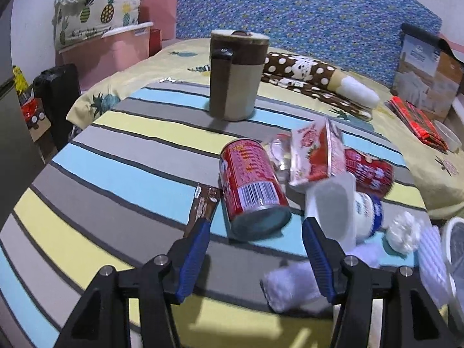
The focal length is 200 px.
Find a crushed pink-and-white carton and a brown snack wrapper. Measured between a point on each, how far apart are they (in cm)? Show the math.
Crushed pink-and-white carton: at (317, 154), depth ≈ 18.7 cm
Brown snack wrapper: at (203, 206), depth ≈ 17.7 cm
Offset across the image ≈ 11.9 cm
Depth offset = 18.7 - 17.7 = 1.0 cm
Total distance = sqrt(offset across the image^2 + depth offset^2) = sqrt(11.9^2 + 1.0^2) = 11.9 cm
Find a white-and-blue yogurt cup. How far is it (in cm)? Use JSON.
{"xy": [366, 215], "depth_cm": 14.4}
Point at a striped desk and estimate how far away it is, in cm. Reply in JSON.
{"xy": [106, 170], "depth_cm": 18.9}
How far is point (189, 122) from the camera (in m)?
0.28
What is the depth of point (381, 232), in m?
0.19
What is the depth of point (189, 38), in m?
1.14
